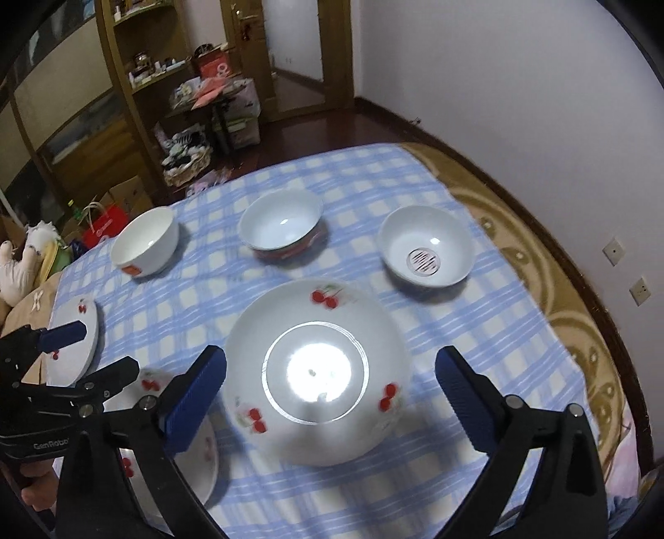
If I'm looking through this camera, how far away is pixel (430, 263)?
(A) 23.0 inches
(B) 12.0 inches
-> (B) 12.0 inches
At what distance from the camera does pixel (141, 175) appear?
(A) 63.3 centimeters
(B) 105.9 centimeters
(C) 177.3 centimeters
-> (B) 105.9 centimeters
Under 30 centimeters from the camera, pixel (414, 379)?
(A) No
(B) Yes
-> (B) Yes
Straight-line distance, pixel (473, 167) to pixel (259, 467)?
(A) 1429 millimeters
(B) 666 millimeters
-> (A) 1429 millimeters
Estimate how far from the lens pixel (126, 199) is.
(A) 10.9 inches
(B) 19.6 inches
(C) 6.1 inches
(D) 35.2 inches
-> (D) 35.2 inches
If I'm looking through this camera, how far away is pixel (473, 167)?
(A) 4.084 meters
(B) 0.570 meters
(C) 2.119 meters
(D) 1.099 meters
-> (D) 1.099 meters
